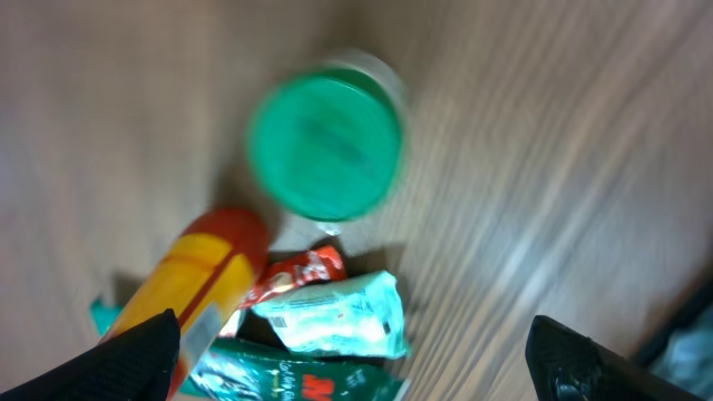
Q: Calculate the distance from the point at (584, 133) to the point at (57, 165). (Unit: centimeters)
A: 37.9 centimeters
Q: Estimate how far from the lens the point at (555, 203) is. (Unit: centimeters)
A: 23.4 centimeters
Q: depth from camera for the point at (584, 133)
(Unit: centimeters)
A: 21.0 centimeters
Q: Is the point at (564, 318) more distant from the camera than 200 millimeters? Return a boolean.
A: True
